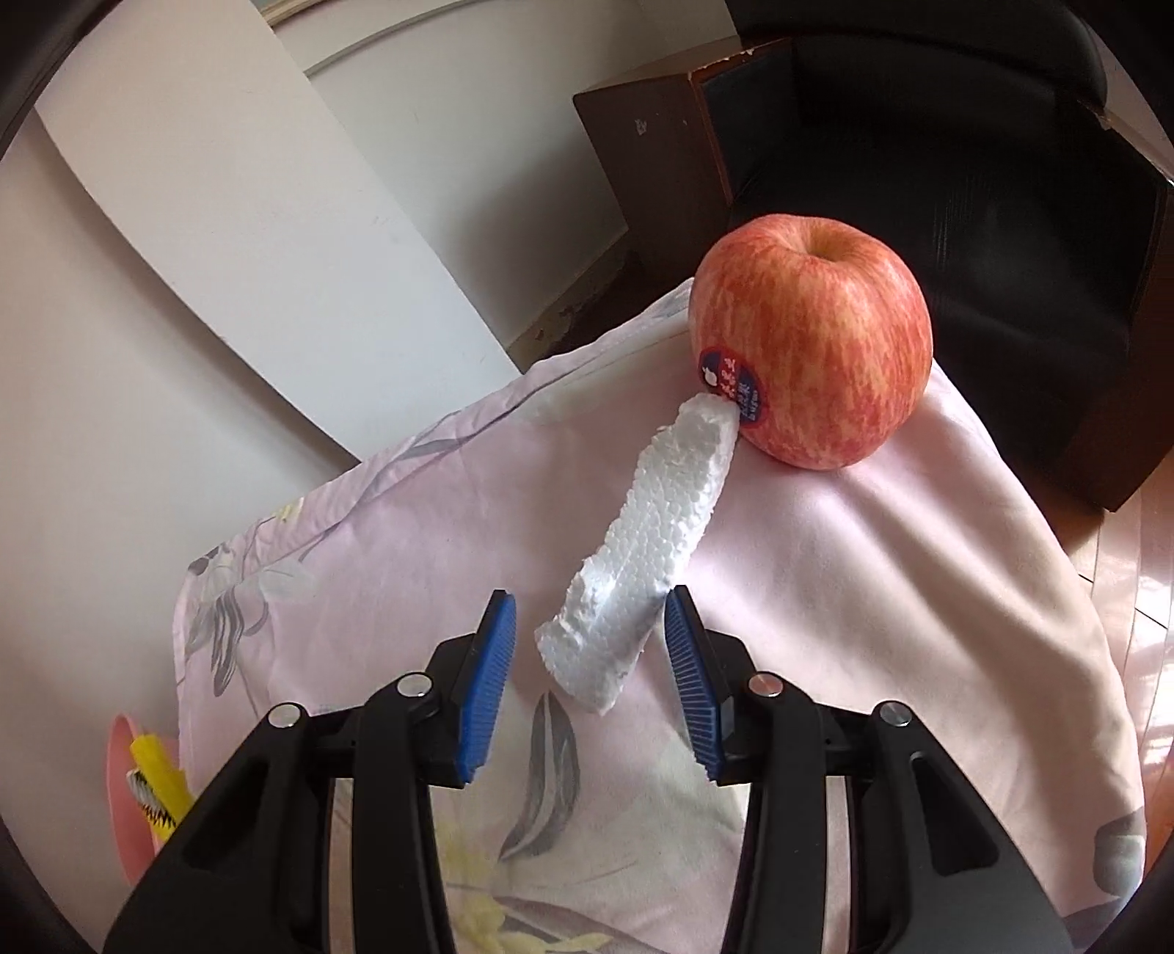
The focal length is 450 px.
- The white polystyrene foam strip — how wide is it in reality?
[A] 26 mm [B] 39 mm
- [A]
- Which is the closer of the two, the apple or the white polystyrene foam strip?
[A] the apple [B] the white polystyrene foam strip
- [A]
